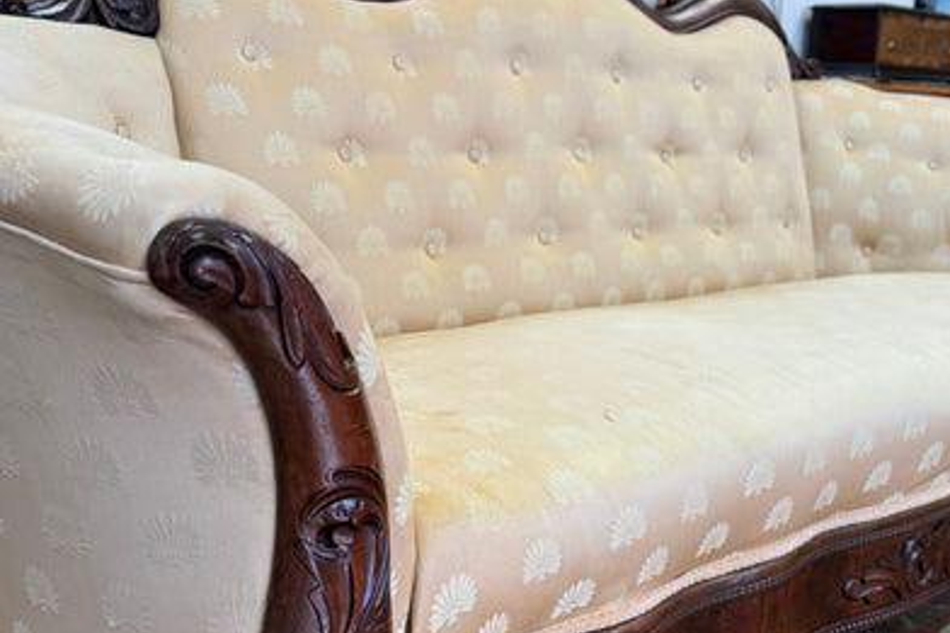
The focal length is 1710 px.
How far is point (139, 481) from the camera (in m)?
1.359
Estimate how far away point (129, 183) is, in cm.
123.6
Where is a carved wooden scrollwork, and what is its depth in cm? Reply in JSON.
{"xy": [323, 612], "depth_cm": 135.9}
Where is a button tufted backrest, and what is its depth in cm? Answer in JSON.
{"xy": [498, 132], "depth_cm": 220.8}
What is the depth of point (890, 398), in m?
1.988
